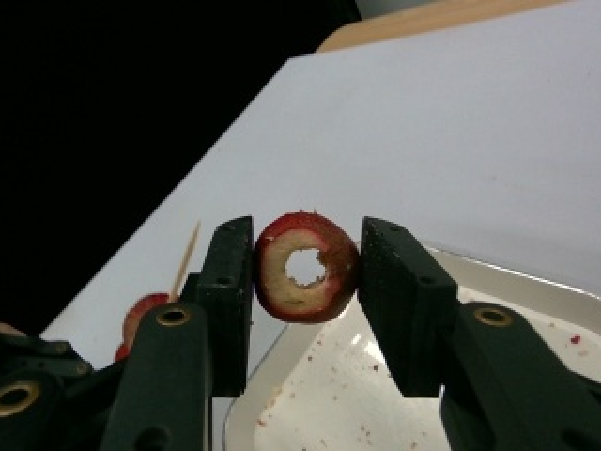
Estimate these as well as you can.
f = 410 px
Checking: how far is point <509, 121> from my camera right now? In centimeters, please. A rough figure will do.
It's roughly 27 cm from the lens.

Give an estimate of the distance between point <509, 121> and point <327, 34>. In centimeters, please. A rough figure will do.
It comes to 134 cm.

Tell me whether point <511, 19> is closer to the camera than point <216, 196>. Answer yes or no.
yes

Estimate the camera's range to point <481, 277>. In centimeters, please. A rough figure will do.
20 cm or so.

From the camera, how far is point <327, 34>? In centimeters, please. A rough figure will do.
Maybe 146 cm.

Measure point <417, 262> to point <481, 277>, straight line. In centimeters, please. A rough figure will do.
14 cm

